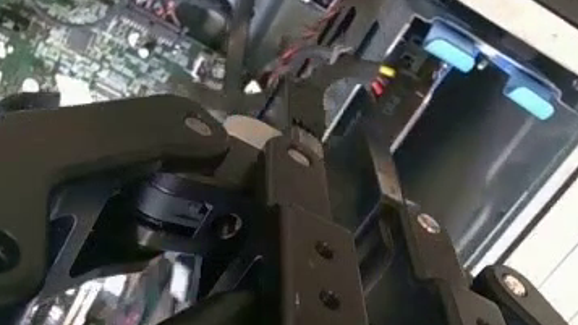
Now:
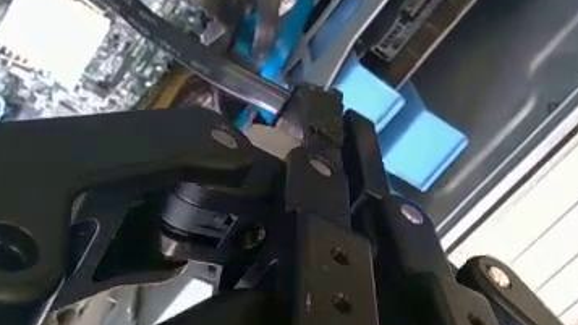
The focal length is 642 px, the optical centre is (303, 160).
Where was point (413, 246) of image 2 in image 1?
on the gripper
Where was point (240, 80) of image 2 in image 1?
hidden
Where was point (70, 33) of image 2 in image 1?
hidden
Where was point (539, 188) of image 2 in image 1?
[565, 267]
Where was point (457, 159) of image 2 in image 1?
hidden
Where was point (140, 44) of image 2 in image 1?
hidden
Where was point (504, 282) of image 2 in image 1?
on the gripper
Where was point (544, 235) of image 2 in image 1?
out of view
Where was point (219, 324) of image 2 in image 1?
on the gripper
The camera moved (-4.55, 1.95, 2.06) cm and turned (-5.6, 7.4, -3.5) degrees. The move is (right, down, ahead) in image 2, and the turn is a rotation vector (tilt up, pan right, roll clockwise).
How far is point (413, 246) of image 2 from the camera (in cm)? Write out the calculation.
In image 1: it moves with the camera, so can't triangulate
Depth by eye ≈ 11.3 cm
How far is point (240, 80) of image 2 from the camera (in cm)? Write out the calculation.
In image 1: hidden, so can't triangulate
Depth by eye ≈ 15.3 cm
